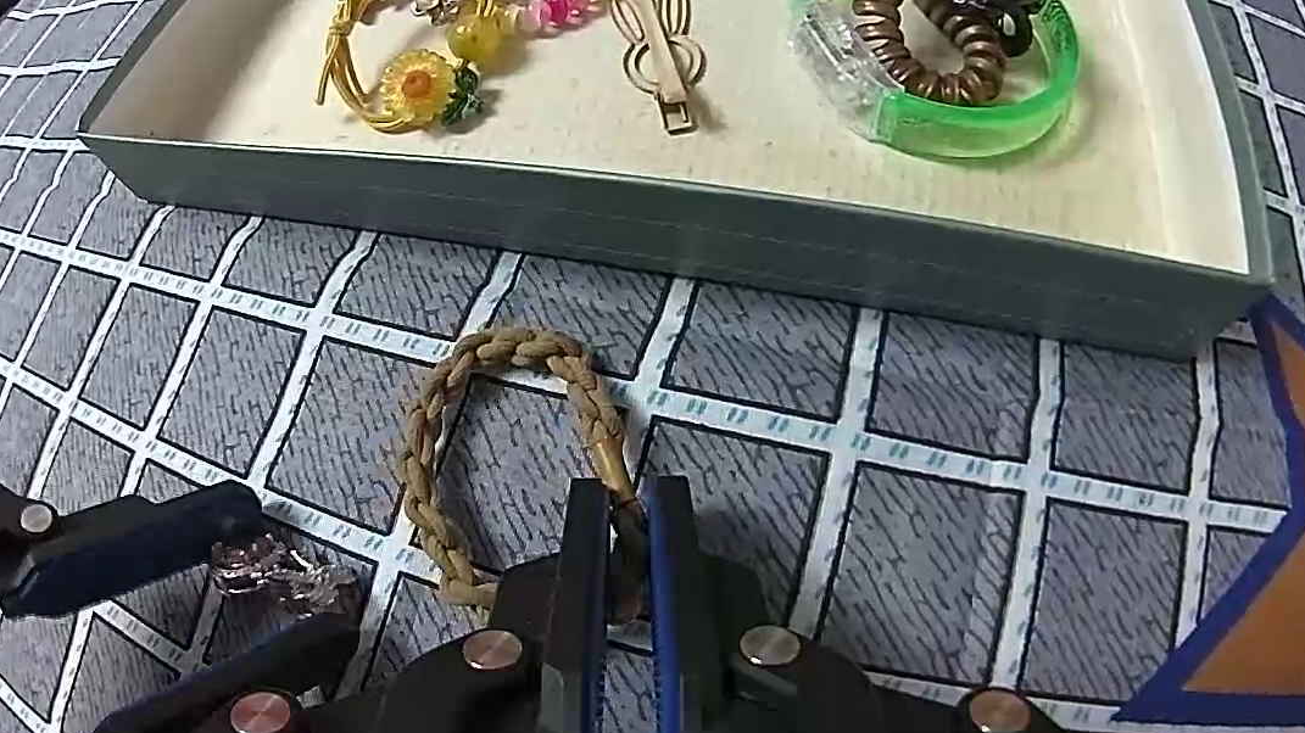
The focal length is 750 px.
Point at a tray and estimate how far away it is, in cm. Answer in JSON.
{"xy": [1125, 228], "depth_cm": 14.4}
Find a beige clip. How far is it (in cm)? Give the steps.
Pixel: (664, 63)
Edge pixels: (624, 69), (701, 48)
Size in pixels = sqrt((701 - 624)**2 + (69 - 48)**2) = 80 px
Actual size ~ 2.0 cm
Distance from the camera = focal length * actual size / size in pixels = 750 * 2.0 / 80 = 18.8 cm
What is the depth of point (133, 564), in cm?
11.6
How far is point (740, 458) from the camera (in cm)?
13.7
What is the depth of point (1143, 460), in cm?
12.1
